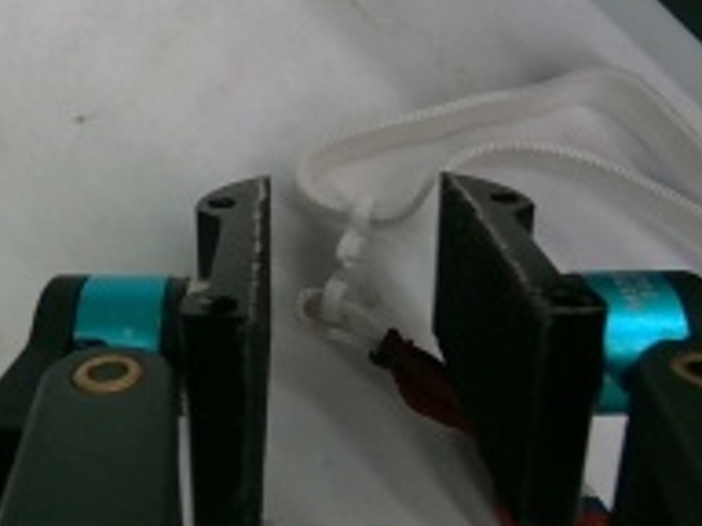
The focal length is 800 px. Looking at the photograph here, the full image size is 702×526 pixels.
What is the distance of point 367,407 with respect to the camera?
0.385 ft

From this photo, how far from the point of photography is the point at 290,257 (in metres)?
0.117

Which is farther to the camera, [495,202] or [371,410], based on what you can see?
[371,410]

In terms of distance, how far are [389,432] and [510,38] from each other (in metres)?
0.061

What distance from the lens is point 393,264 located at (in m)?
0.119

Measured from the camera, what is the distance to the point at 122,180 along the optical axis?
0.115m

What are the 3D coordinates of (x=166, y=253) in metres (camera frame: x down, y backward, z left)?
(-0.001, -0.115, 0.027)

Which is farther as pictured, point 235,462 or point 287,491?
point 287,491

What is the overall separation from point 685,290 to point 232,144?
0.066 meters

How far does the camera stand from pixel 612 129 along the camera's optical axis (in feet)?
0.401

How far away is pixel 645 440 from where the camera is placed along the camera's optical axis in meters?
0.068

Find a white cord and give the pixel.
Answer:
(597,144)

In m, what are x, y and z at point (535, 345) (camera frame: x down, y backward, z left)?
(0.007, -0.071, -0.016)

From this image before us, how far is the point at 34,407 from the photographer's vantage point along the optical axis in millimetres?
63

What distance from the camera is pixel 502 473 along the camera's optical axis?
8.1 cm

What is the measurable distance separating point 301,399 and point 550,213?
0.046 m

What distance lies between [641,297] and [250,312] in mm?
37
